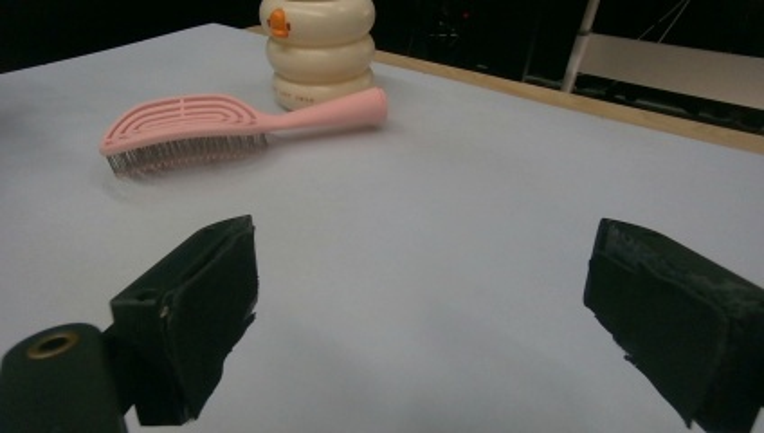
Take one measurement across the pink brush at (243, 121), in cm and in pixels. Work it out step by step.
Actual size ≈ 21.7 cm
Endpoints: (102, 144), (385, 98)
Apparent size = √((385 - 102)² + (144 - 98)²) = 287 px
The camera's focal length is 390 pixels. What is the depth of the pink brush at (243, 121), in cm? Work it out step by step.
Depth = focal length · actual size / apparent size = 390 · 21.7 / 287 = 29.5 cm
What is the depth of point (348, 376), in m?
0.18
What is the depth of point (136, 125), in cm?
29.6
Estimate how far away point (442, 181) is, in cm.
29.5
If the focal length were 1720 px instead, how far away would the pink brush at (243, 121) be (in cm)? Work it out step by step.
Depth = focal length · actual size / apparent size = 1720 · 21.7 / 287 = 130.0 cm
